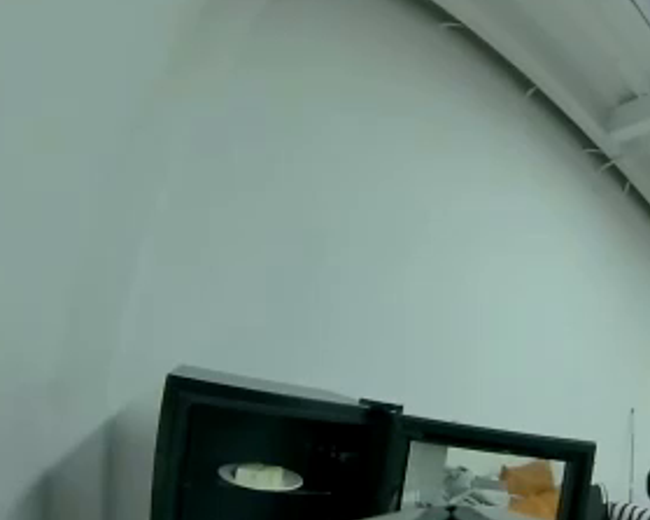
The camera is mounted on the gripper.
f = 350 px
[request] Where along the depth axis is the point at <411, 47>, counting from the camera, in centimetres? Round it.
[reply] That's 146 cm.
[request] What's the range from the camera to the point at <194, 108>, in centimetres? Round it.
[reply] Roughly 113 cm.
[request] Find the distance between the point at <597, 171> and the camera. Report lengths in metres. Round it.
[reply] That's 1.79 m.
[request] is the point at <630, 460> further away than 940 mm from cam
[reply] Yes.
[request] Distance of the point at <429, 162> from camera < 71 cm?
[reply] No.
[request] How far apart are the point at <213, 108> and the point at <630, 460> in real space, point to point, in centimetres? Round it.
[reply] About 289 cm, straight-line.
